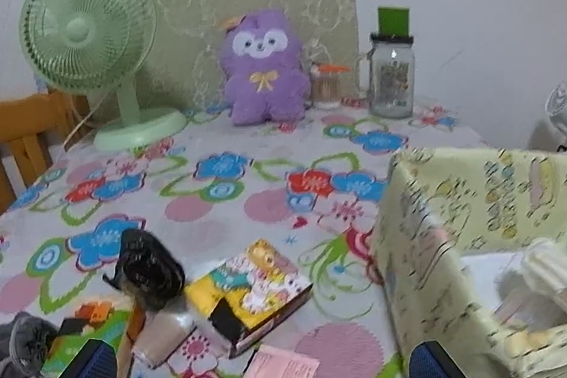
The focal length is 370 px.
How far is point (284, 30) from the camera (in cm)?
55.2
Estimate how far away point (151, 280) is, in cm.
21.3
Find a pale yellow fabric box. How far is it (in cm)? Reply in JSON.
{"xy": [444, 250], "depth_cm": 14.0}
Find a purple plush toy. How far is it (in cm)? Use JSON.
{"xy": [262, 71], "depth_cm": 53.5}
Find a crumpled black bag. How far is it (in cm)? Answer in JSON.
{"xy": [149, 271], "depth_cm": 21.3}
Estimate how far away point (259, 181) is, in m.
0.41
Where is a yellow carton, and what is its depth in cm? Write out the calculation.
Position in the image: (247, 292)
Edges: (226, 261), (276, 325)
Span in pixels = √((276 − 226)² + (325 − 261)²) = 81 px
Actual span ≈ 5.3 cm
Distance from the camera = focal length × actual span ÷ span in pixels = 370 × 5.3 ÷ 81 = 24.2 cm
